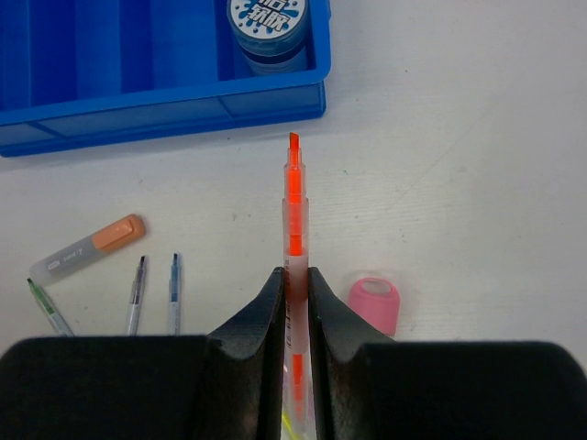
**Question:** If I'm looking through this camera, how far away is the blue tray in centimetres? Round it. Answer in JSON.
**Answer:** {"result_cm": 36}

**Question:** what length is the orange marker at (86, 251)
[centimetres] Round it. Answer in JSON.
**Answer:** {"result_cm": 12}

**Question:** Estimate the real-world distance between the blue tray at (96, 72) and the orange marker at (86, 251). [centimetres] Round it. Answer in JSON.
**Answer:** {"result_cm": 18}

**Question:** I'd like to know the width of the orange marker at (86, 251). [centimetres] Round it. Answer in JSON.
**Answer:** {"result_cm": 2}

